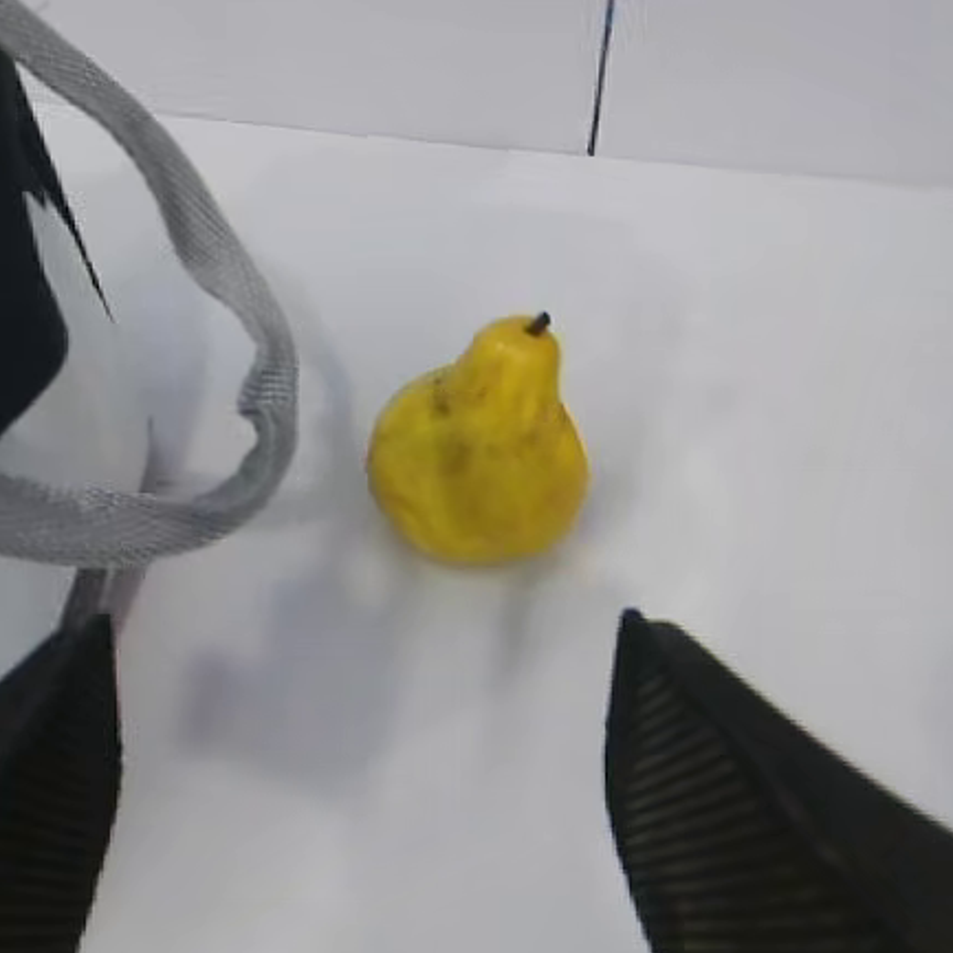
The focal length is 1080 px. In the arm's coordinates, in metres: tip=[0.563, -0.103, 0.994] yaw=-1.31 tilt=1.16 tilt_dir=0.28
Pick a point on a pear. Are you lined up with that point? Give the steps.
Pear: at (483, 447)
Going straight down, the gripper lands: below the image
Error right in the image ≈ 0.035 m
Error up in the image ≈ 0.167 m
Image right, in the arm's axes = (cos(yaw), sin(yaw)) = (cos(-1.31), sin(-1.31)) = (0.258, -0.966)
Image up, in the arm's axes = (-sin(yaw), cos(yaw)) = (0.966, 0.258)
Move = error right × image right + error up × image up = 0.035 × (0.258, -0.966) + 0.167 × (0.966, 0.258) = (0.170, 0.009) m
Goal = tip + move = (0.563, -0.103) + (0.170, 0.009) = (0.733, -0.094) m
Distance to move = √(0.170² + 0.009²) = 0.170 m
Lined up (within 0.02 m)? 0.170 ≥ 0.02, so no
